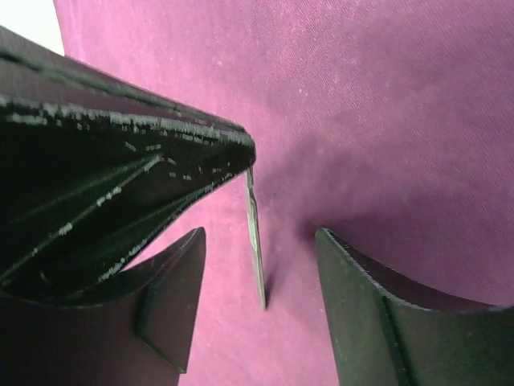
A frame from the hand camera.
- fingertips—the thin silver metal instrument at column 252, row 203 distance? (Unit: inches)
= 1.3
